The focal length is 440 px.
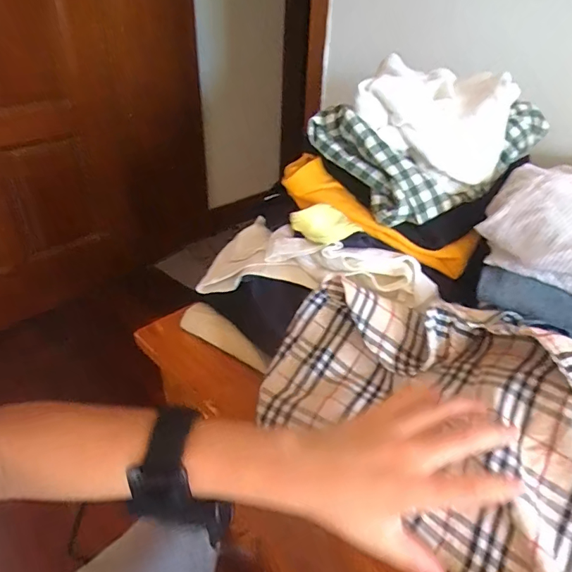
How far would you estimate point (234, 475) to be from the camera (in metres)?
0.260

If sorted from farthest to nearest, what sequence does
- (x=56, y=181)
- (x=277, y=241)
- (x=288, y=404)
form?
(x=56, y=181) > (x=277, y=241) > (x=288, y=404)

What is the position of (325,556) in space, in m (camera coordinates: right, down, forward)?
(0.043, 0.300, 0.494)

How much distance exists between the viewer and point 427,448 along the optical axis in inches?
10.20

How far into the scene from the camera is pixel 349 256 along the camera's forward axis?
0.421 m

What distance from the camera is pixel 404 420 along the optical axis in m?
0.270

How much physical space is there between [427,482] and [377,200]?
250 mm

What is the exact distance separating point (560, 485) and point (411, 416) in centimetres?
10.8

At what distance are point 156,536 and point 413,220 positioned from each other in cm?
41.6

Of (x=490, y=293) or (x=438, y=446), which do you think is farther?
(x=490, y=293)

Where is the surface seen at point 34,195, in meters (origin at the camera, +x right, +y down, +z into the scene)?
(-0.622, -0.224, 1.098)

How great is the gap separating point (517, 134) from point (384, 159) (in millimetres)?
161

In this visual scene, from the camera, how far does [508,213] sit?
0.355 metres

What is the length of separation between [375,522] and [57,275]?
4.224ft

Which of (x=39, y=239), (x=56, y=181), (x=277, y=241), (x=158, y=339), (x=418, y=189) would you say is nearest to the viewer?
(x=418, y=189)

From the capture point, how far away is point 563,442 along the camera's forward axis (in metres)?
0.284

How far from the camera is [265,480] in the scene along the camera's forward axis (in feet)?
0.858

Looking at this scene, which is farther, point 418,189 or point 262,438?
point 418,189

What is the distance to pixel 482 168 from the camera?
41.8 cm

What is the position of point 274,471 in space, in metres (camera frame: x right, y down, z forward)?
(-0.007, 0.109, 0.262)

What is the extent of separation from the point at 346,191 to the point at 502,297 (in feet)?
0.597

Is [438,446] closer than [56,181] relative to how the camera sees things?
Yes

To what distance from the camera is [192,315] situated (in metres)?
0.494
